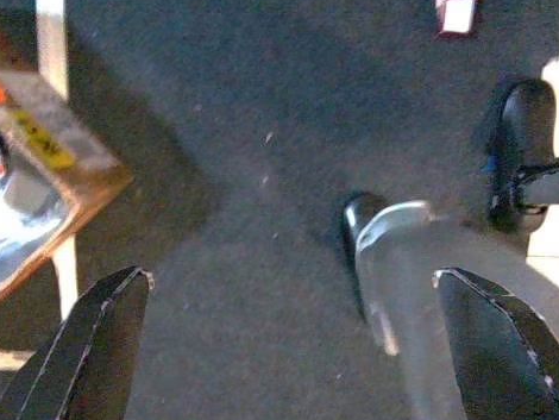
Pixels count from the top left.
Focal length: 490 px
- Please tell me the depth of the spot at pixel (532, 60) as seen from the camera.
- Estimated at 605 millimetres.
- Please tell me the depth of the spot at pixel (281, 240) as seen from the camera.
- Estimated at 644 millimetres.
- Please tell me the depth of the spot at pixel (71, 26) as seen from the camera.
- Estimated at 589 millimetres.
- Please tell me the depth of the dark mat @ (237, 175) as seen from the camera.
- Estimated at 622 millimetres.
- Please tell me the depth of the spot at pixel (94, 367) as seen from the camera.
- Estimated at 74 millimetres.
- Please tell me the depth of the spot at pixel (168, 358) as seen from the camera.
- Estimated at 681 millimetres.
